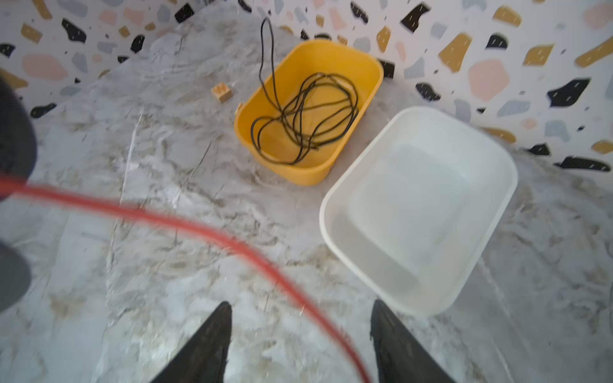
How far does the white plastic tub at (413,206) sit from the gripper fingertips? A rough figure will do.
I estimate 279 millimetres.
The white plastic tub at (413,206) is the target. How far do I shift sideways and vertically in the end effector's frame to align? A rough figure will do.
Go 169 millimetres to the right and 76 millimetres down.
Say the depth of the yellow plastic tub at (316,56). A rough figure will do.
400 millimetres.
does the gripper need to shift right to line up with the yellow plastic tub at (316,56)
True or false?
True
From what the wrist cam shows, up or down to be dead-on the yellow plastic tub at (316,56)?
Shift up.
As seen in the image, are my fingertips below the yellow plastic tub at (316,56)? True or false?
True.
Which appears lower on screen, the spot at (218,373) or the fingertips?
In the image, the spot at (218,373) appears lower than the fingertips.
